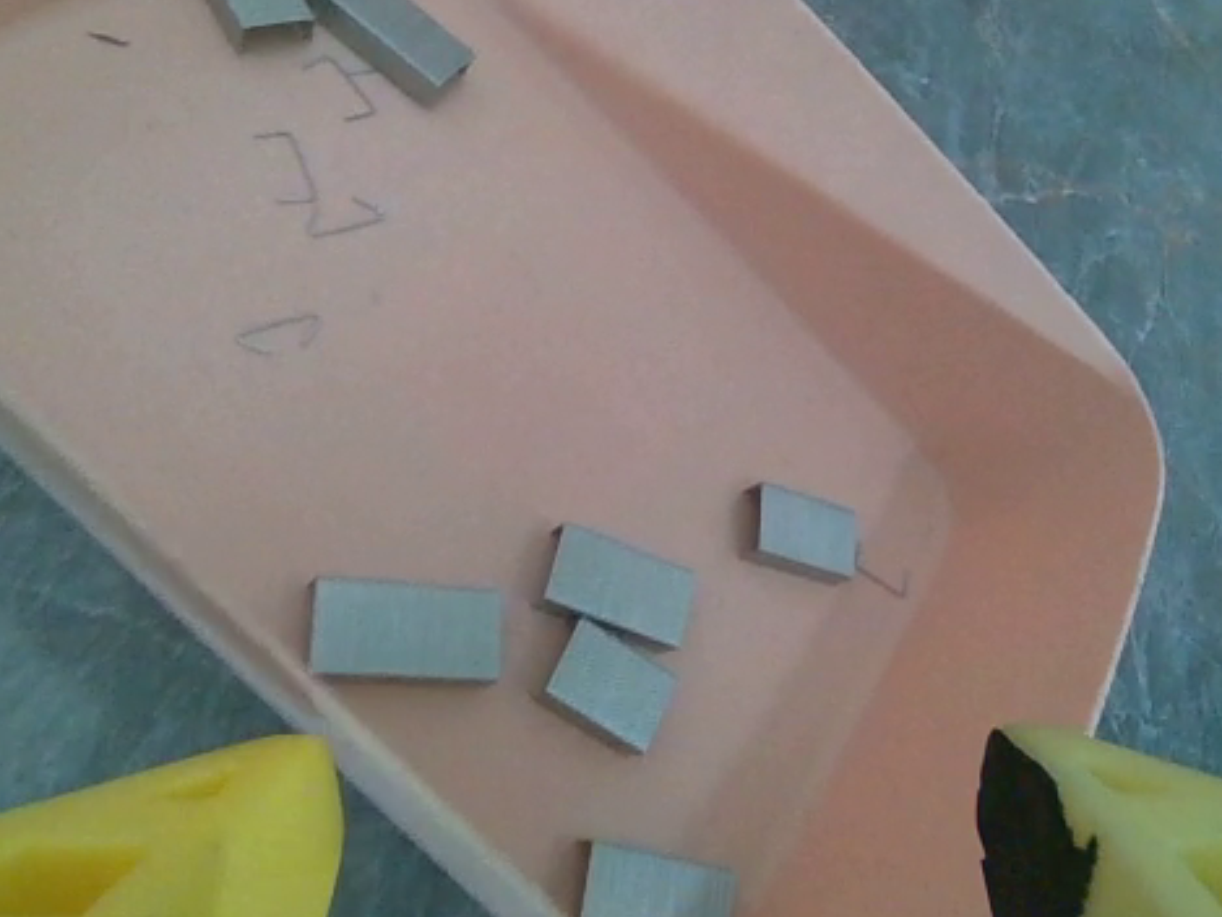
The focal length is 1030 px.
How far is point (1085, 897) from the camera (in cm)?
7.1
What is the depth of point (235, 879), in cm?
7.5
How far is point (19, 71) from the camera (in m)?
0.14
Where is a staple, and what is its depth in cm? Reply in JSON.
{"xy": [358, 3], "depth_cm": 16.9}
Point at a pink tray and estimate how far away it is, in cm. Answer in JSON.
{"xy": [670, 269], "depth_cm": 18.8}
